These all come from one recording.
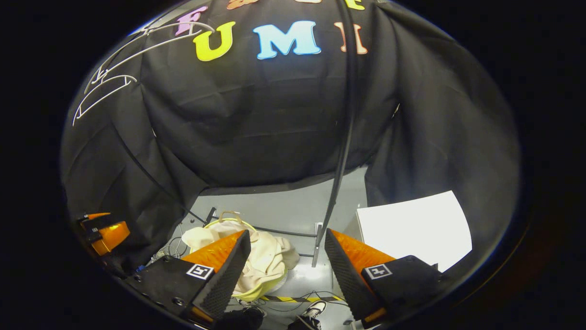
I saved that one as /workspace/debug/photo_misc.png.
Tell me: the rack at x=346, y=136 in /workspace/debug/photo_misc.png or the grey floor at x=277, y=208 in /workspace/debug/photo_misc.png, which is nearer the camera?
The rack.

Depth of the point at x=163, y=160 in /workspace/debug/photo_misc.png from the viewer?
0.921 m.

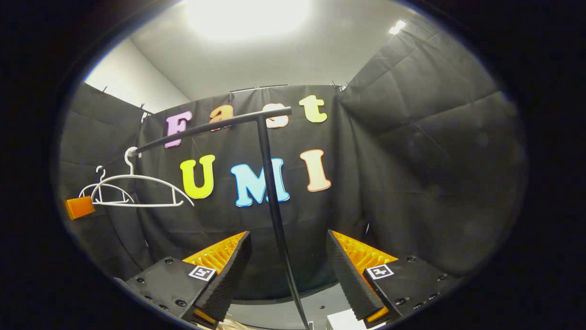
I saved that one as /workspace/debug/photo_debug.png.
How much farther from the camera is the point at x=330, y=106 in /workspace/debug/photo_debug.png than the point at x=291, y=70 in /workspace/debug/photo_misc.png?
0.451 m.

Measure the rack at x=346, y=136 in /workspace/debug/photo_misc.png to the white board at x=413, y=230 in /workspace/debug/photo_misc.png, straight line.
0.410 m.

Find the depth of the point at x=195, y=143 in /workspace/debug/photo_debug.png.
0.958 m.

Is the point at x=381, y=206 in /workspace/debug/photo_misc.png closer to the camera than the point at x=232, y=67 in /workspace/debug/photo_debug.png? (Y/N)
Y.

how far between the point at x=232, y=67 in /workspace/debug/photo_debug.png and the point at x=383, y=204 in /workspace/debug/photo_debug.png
2.589 m.

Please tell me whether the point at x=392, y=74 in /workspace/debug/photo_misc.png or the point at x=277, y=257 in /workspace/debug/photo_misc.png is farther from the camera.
The point at x=392, y=74 in /workspace/debug/photo_misc.png.

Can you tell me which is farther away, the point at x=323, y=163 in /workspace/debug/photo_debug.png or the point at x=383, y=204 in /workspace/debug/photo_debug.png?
The point at x=323, y=163 in /workspace/debug/photo_debug.png.

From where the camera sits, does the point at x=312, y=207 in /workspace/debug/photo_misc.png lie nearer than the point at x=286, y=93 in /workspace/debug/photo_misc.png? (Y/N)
N.

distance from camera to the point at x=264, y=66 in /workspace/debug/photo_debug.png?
1.862 m.

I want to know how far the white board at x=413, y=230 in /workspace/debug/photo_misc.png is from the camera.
0.331 m.

